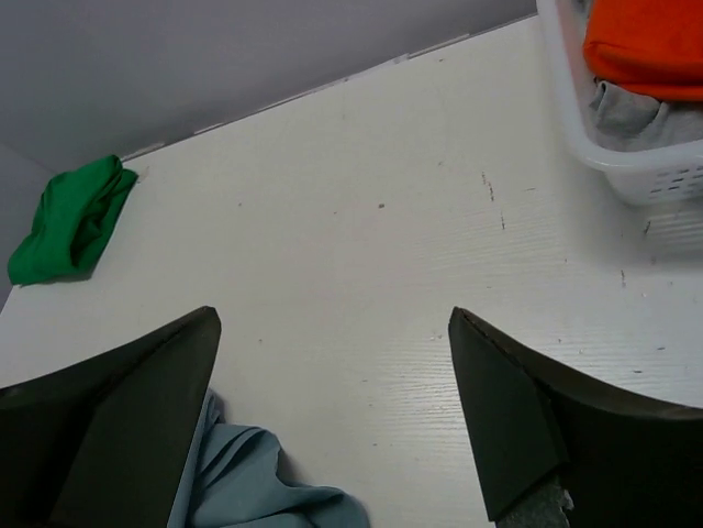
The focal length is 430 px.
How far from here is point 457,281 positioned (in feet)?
1.22

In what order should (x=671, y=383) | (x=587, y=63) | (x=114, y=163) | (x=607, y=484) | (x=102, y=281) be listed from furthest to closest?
(x=114, y=163) → (x=102, y=281) → (x=587, y=63) → (x=671, y=383) → (x=607, y=484)

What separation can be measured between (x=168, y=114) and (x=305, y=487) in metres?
0.63

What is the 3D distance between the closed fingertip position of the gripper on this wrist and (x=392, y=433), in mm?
222

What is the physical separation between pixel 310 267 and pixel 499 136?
0.23 meters

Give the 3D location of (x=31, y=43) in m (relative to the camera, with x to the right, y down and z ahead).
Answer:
(-0.457, -0.323, 0.607)

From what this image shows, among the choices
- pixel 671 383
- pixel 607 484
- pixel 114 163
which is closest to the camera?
pixel 607 484

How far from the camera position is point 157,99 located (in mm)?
679

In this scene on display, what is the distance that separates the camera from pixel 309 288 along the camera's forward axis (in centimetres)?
44.2

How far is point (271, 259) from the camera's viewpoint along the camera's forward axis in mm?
486

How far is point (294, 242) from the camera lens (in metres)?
0.48

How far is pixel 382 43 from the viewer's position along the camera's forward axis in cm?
55.7

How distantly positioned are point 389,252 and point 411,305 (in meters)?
0.06

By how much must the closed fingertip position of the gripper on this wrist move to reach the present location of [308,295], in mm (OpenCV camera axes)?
(-38, 8, 289)

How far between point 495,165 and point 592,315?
0.548 feet

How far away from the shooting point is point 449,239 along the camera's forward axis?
39.3 centimetres

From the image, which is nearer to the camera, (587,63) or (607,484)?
(607,484)

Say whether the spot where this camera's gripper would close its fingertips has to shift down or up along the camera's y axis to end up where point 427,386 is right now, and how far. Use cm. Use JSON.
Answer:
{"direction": "down", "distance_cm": 7.6}

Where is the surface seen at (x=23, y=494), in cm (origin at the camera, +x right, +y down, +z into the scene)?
(-4.9, 3.4, 6.4)

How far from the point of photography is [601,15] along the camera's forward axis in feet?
1.17

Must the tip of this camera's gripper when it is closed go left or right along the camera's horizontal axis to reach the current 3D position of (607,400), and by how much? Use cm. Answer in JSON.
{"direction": "right", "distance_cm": 5.0}

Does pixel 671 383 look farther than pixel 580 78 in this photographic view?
No

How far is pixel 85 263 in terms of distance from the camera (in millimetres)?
643

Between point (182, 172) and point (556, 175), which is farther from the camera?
point (182, 172)

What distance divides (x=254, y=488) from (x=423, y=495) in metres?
0.14

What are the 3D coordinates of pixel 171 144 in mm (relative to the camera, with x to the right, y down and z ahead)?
(-300, -210, 714)

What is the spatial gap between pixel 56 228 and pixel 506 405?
764 mm
